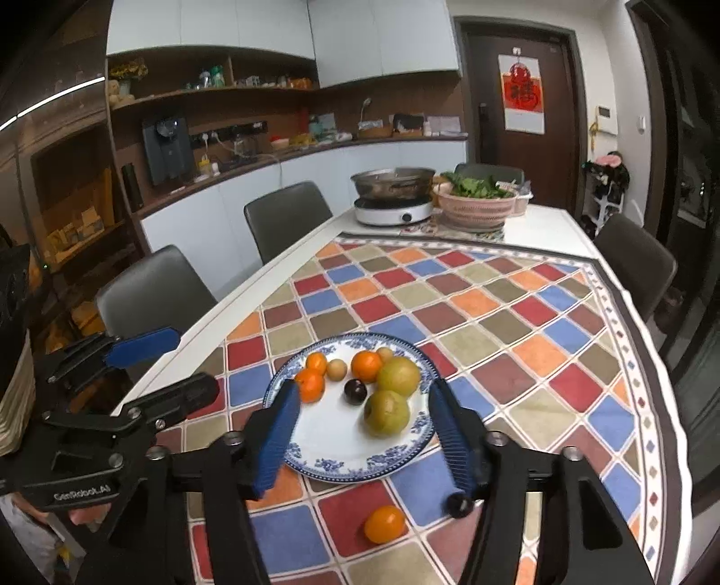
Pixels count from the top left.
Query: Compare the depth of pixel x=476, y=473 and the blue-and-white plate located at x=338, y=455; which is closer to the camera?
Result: Pixel x=476, y=473.
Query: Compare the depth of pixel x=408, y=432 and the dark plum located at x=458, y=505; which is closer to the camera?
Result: The dark plum located at x=458, y=505.
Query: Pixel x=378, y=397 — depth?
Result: About 26.4 centimetres.
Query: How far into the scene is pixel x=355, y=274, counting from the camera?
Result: About 57.8 centimetres.
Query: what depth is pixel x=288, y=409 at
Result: About 10.5 centimetres.
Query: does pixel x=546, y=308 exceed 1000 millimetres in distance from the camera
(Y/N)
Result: N.
